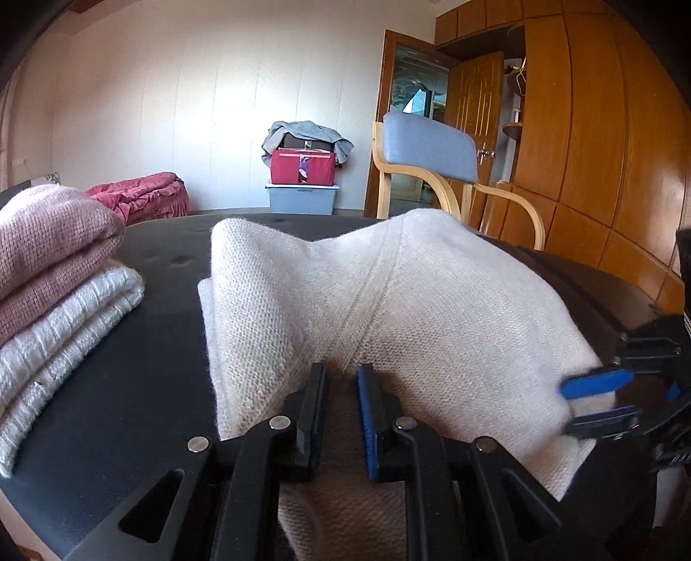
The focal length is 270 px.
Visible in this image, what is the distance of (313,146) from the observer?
1.764 metres

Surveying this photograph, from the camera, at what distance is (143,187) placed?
103.5 centimetres

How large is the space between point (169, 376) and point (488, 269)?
0.233 meters

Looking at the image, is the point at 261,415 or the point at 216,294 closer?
the point at 261,415

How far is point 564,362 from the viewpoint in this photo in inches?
5.03

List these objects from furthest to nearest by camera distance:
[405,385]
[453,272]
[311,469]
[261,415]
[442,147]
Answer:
[442,147] → [453,272] → [405,385] → [261,415] → [311,469]

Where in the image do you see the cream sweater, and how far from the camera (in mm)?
[389,302], 160 mm

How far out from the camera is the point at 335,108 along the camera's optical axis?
1.928 m

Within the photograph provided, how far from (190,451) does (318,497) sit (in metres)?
0.047

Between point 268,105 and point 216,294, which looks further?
point 268,105

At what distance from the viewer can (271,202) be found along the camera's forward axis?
6.443 ft

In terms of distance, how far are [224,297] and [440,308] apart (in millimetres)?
125

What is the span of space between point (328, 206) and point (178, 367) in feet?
6.942

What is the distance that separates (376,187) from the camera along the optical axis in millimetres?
2426

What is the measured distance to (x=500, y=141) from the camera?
5.384 feet

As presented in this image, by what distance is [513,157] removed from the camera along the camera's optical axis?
1.573m

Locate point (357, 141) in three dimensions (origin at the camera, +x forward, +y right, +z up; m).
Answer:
(2.137, 0.156, 1.468)

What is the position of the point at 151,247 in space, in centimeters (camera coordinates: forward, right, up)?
(28.9, -25.6, 7.2)
